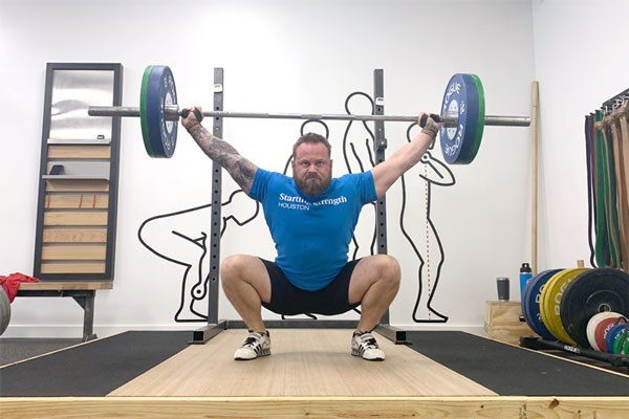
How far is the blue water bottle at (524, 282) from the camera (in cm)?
339.8
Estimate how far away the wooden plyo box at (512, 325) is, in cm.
332.4
